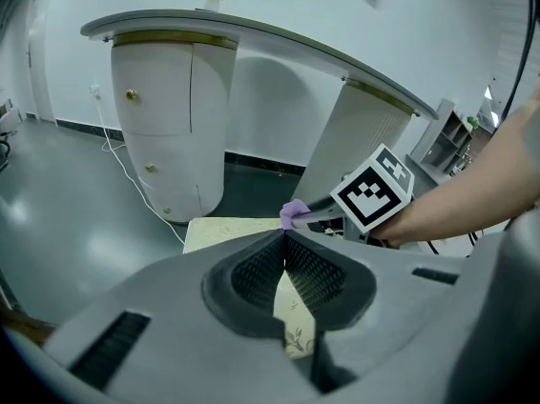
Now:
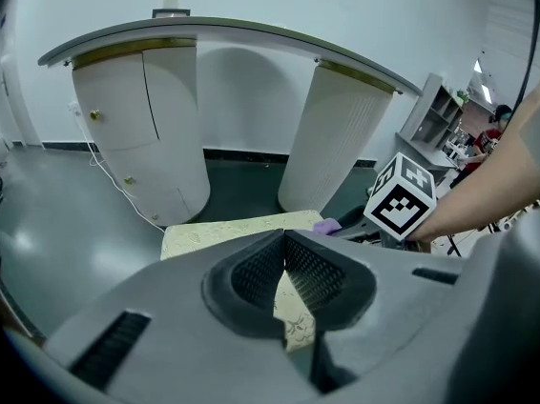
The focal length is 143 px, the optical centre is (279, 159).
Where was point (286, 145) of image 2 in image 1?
[304, 157]
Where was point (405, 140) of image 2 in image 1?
[415, 162]
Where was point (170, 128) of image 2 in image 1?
[203, 123]
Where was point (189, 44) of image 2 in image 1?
[231, 46]
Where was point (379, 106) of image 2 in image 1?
[398, 126]
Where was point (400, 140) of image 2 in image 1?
[410, 162]
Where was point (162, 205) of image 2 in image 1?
[177, 198]
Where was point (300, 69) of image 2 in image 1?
[325, 87]
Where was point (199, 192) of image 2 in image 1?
[214, 192]
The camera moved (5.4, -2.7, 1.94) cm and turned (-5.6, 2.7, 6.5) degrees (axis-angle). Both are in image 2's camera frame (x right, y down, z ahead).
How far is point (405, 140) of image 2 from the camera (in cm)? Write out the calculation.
Same point in image 1: (415, 162)
Lens distortion: too large to triangulate
Depth by eye ≈ 102.5 cm
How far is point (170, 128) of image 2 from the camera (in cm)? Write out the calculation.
Same point in image 1: (203, 123)
Lens distortion: too large to triangulate
Depth by eye ≈ 34.4 cm
